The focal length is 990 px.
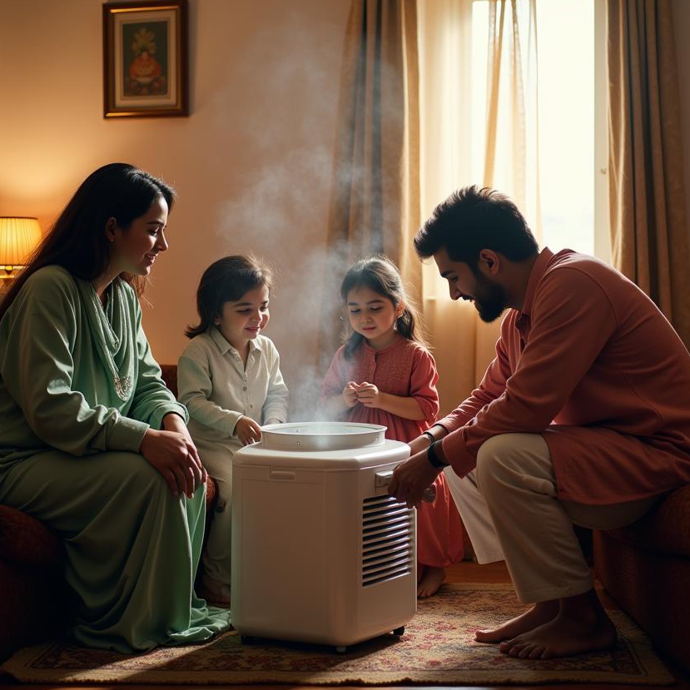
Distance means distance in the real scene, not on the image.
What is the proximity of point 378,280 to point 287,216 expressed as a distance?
97 cm

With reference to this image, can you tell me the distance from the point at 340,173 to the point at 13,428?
1.74 m

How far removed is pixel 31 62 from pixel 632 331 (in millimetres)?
2803

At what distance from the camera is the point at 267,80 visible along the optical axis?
3691 mm

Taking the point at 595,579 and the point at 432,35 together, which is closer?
the point at 595,579

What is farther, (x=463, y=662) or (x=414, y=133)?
(x=414, y=133)

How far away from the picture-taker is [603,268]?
6.88 feet

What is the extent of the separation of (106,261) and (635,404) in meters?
1.22

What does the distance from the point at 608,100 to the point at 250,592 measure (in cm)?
223

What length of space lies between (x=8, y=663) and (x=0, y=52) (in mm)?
2733

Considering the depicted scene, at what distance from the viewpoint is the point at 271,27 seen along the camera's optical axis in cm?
367

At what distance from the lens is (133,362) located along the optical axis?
7.95 ft

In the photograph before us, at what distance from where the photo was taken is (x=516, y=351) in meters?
2.35

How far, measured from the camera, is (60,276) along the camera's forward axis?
2202mm

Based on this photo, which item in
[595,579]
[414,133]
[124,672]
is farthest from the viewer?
[414,133]

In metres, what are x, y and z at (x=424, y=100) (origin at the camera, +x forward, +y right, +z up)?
(3.60, 0.29, 0.90)

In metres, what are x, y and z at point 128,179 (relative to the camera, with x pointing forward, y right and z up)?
(2.28, -0.50, 0.39)

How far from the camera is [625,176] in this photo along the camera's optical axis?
338 cm

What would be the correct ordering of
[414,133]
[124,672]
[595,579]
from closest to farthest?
[124,672]
[595,579]
[414,133]

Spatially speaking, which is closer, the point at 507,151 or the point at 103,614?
the point at 103,614

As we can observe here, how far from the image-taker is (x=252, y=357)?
9.27 ft

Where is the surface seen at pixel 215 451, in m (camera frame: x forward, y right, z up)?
(2.68, -0.35, -0.29)

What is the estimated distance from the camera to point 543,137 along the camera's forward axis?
367 centimetres
